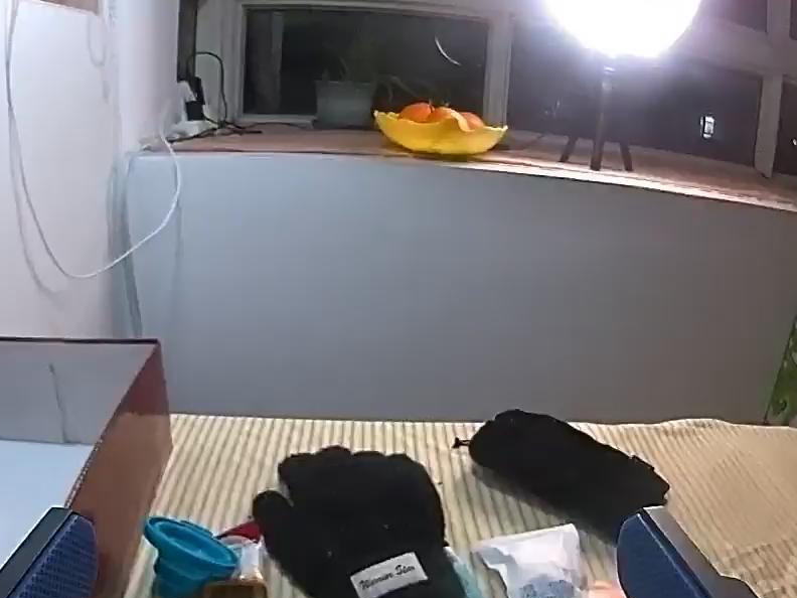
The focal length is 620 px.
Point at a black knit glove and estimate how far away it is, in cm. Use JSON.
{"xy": [361, 544], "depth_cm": 36.2}
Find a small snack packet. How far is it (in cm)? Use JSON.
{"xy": [251, 569], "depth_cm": 36.0}
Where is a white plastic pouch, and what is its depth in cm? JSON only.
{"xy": [532, 569], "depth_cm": 36.3}
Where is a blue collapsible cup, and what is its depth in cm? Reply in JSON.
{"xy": [185, 559], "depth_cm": 32.7}
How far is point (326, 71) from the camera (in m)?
1.44
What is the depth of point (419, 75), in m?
1.46
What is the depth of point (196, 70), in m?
1.39
